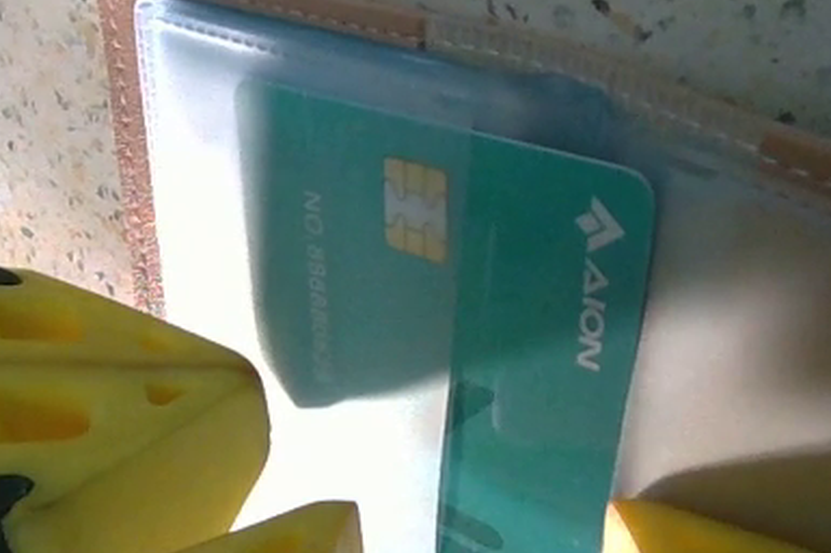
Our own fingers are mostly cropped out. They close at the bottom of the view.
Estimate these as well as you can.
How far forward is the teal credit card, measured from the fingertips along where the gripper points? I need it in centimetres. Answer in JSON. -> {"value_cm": 1.9}
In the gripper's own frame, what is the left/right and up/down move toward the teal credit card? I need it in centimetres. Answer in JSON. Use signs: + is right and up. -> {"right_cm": -0.7, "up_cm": 2.7}
